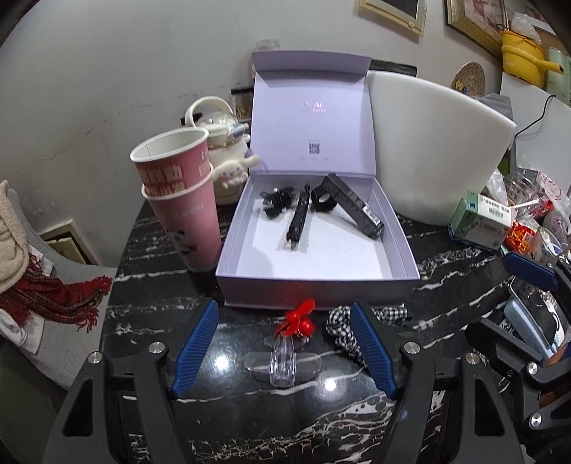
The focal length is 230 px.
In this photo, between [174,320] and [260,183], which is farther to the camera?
[260,183]

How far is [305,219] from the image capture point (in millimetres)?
374

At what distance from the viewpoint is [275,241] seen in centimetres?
33.7

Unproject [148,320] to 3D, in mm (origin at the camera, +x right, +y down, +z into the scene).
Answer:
(-175, 112, 238)

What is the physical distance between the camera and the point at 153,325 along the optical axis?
0.765ft

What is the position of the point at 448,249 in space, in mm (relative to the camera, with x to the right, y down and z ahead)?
(283, 26, 322)

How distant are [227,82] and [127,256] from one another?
1.536 ft

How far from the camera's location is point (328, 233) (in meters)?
0.349

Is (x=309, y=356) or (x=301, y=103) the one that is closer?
(x=309, y=356)

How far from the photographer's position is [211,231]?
26.7cm

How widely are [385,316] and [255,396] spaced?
162 mm

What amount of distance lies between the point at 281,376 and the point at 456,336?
225mm

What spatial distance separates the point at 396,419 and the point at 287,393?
17.8 cm

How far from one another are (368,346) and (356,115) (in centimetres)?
40.1

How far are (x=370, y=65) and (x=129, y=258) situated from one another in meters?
0.603

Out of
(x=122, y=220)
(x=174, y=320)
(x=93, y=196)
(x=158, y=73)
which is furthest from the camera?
(x=122, y=220)

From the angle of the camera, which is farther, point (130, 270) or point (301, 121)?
point (301, 121)

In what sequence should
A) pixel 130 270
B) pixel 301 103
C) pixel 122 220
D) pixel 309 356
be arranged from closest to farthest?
pixel 309 356, pixel 130 270, pixel 301 103, pixel 122 220

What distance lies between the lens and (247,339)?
228mm

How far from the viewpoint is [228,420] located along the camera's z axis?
0.158 metres

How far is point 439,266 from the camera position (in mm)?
296

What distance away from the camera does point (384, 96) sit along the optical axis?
1.088 feet

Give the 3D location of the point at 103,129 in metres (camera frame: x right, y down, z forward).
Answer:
(-0.513, -0.299, 0.445)
